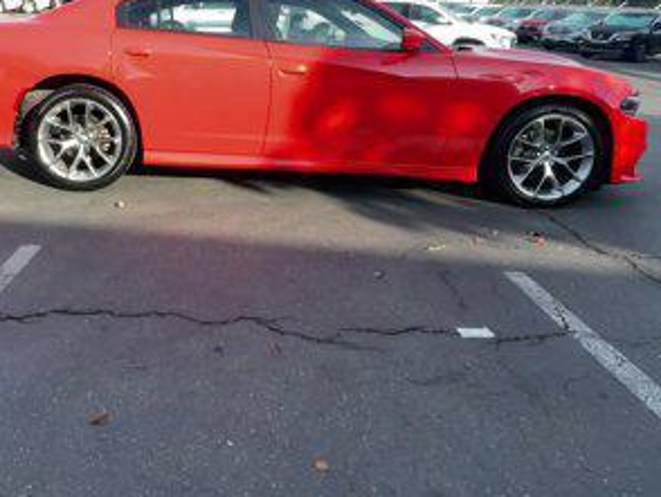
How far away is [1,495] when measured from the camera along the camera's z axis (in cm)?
207

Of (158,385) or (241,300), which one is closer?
(158,385)

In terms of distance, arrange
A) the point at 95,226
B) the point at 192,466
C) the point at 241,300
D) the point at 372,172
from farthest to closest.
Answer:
1. the point at 372,172
2. the point at 95,226
3. the point at 241,300
4. the point at 192,466

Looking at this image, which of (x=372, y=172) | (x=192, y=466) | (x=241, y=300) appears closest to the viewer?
(x=192, y=466)

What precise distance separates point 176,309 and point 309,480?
1.19m

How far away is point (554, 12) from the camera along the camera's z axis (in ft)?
106

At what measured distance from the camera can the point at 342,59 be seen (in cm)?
460

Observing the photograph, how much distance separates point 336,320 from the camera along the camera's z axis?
11.1 ft

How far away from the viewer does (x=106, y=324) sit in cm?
305

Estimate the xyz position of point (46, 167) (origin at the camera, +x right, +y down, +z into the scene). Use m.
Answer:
(-2.06, -0.57, 4.56)

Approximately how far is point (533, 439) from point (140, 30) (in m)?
3.42

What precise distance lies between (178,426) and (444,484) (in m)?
0.91

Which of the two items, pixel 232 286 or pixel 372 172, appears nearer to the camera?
pixel 232 286

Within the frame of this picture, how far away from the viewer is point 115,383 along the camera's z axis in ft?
8.73

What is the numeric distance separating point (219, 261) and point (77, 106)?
1743 millimetres

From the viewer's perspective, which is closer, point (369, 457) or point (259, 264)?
point (369, 457)

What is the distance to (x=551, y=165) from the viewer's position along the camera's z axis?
5.34m

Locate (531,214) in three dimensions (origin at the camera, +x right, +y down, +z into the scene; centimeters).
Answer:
(140, -28, 527)

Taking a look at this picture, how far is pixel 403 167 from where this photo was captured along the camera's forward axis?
4.95 metres

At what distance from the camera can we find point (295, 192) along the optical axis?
5.13 m

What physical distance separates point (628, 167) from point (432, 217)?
1638 millimetres

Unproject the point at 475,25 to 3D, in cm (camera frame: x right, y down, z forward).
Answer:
(369, -585, 1789)

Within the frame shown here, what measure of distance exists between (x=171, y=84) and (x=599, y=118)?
314 cm
